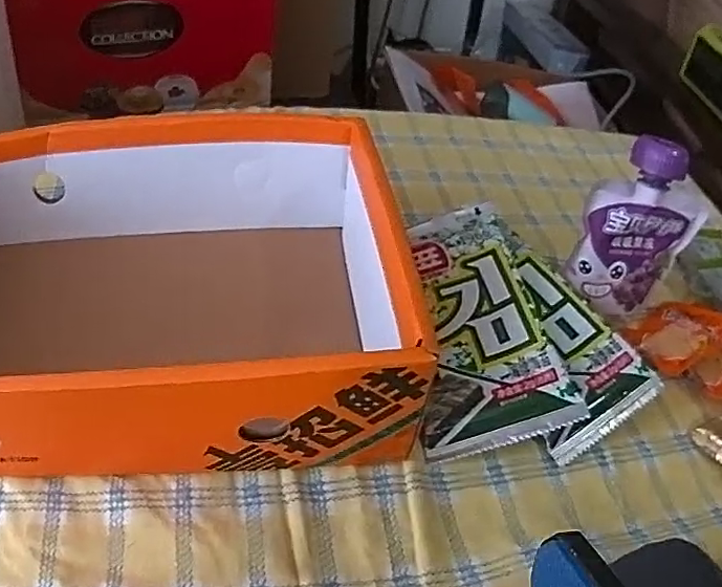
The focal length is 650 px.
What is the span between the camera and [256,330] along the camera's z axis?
330mm

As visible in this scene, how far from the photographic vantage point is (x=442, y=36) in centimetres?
120.7

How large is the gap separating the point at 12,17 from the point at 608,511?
717mm

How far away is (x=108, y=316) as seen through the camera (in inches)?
12.80

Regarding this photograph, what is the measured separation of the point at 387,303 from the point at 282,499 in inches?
3.73

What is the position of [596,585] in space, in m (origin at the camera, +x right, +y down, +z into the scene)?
(0.039, 0.045, 0.090)

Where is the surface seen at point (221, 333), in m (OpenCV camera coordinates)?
(-0.071, 0.020, 0.326)

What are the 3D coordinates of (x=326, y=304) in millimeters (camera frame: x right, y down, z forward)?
(-19, 6, 349)

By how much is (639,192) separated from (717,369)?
0.122 metres

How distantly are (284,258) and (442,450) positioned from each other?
0.483 ft

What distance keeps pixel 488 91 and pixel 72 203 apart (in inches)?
26.35

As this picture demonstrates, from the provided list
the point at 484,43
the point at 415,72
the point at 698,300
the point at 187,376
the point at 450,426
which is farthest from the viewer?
the point at 484,43

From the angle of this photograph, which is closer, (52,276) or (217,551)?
(217,551)

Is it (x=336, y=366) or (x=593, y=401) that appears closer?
(x=336, y=366)

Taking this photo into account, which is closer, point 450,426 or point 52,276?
point 450,426

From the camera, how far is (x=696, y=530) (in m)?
0.273

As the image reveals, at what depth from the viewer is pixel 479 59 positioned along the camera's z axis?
3.025 feet

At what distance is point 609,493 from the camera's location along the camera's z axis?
28.8 cm

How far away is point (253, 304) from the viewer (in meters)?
0.343

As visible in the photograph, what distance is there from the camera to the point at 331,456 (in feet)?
0.874

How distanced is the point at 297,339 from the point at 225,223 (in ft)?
0.316

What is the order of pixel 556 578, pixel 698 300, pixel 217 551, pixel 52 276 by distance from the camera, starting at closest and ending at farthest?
pixel 556 578, pixel 217 551, pixel 52 276, pixel 698 300

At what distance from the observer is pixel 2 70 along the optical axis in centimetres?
51.8
